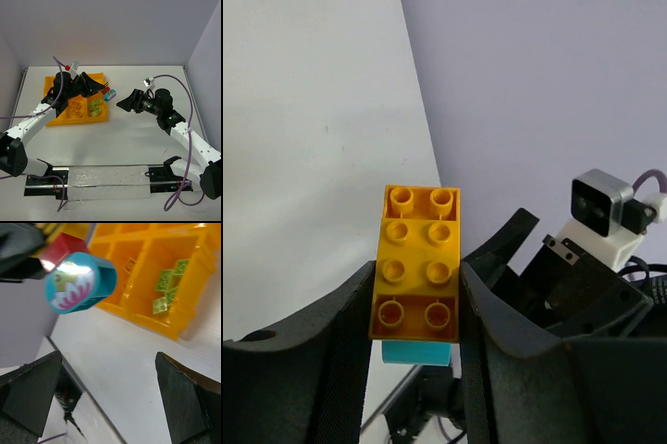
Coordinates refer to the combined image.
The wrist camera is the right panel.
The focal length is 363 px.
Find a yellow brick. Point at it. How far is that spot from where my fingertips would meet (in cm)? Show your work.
Where the fingertips would meet: pixel (415, 267), depth ≈ 14.9 cm
Yellow brick: pixel (417, 264), depth ≈ 13.6 cm
Forward = object depth - fingertip depth = 13.6 - 14.9 = -1.3 cm
Right of the fingertips ≈ 0.1 cm
Down from the fingertips ≈ -0.3 cm
Total distance = sqrt(forward^2 + right^2 + down^2) = sqrt((-1.3)^2 + 0.1^2 + (-0.3)^2) = 1.3 cm
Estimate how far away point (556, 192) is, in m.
0.70
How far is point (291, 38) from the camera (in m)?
0.45
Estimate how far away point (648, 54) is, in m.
0.57
